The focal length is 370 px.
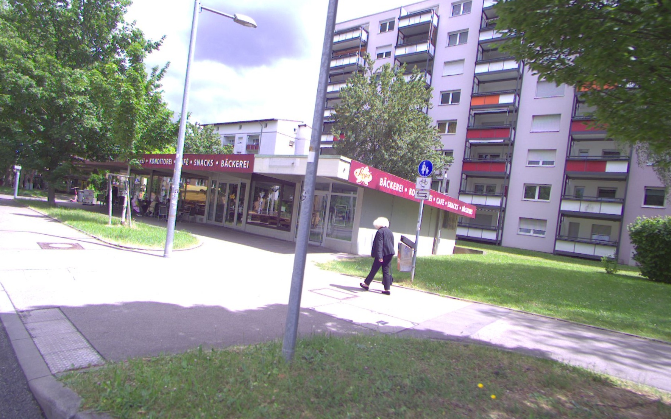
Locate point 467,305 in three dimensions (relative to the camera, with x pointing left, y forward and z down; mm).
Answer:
(-2710, 7552, 1889)

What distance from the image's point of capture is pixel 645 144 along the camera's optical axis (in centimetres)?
259

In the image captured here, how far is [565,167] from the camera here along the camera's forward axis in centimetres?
2943

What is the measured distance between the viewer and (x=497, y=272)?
13.8 metres

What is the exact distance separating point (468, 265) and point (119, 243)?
1238 cm

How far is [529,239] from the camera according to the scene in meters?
30.5

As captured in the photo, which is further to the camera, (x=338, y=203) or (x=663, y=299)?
(x=338, y=203)

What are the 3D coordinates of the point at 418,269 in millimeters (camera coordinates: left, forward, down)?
(-2697, 11965, 1879)

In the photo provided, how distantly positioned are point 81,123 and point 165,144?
7560mm

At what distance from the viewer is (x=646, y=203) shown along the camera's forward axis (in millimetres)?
27012

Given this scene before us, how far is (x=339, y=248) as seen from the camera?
15830 millimetres

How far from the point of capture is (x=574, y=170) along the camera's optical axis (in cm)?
2654

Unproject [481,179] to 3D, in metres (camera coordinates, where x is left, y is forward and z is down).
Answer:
(-13.52, 34.60, -2.62)

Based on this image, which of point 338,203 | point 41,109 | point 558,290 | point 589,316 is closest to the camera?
point 589,316

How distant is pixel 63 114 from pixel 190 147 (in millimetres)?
38191

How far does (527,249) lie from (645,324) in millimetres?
23897

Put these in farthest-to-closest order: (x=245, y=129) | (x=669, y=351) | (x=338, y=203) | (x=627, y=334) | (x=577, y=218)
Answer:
(x=245, y=129), (x=577, y=218), (x=338, y=203), (x=627, y=334), (x=669, y=351)

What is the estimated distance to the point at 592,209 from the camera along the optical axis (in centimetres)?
2568

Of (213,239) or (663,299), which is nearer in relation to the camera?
(663,299)

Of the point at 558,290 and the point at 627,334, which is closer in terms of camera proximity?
the point at 627,334

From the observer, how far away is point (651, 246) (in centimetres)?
1622

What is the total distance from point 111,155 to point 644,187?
113 ft

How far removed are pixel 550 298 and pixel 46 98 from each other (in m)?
21.6
